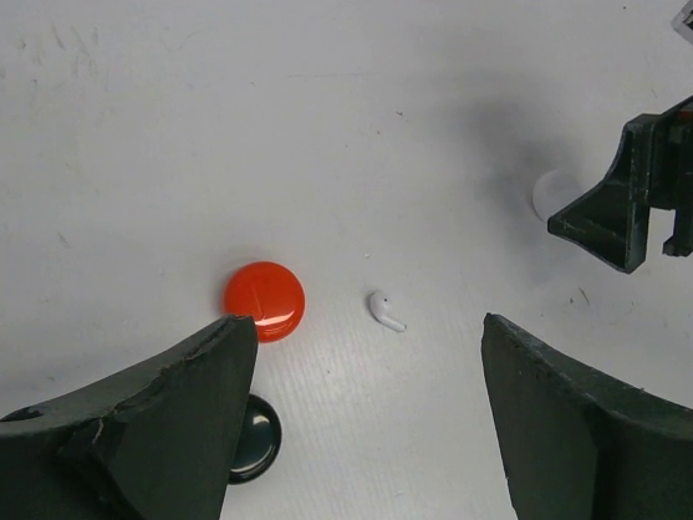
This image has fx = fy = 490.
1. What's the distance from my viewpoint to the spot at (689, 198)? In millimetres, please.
279
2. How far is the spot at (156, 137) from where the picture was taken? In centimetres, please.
30.9
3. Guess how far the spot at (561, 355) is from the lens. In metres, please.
0.106
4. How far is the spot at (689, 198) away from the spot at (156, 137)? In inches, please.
12.8
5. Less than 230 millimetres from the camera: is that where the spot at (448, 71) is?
No
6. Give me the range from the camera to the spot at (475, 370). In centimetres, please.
35.1
